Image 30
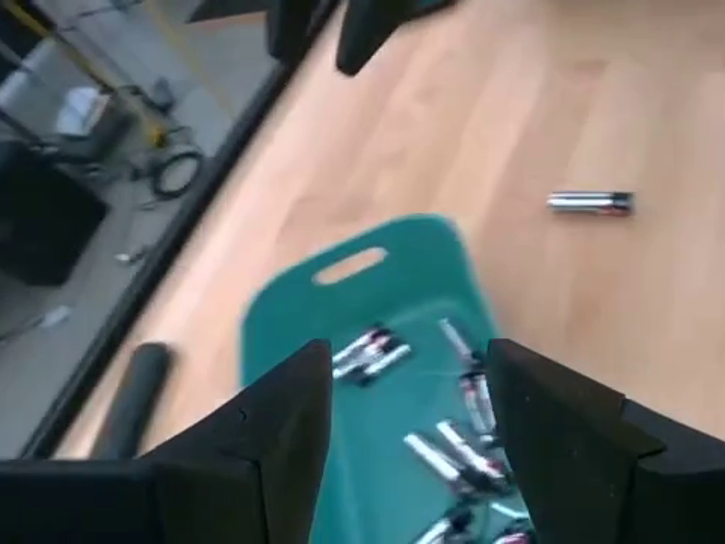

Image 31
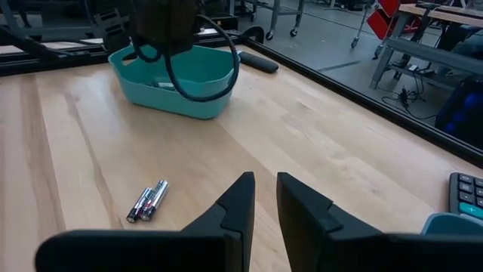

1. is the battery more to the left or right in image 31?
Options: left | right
left
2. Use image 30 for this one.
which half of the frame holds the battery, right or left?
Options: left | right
right
